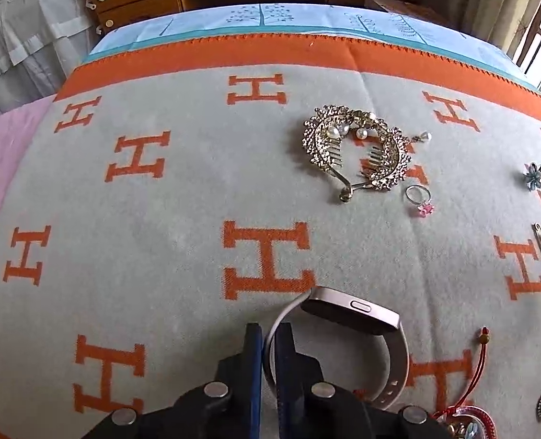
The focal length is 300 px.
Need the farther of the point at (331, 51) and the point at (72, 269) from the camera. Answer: The point at (331, 51)
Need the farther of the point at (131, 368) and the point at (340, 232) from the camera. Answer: The point at (340, 232)
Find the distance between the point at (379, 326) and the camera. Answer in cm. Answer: 11.6 cm
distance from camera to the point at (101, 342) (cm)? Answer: 12.9 cm
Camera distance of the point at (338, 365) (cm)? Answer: 12.3 cm
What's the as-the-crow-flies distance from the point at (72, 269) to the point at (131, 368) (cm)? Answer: 7.4 cm
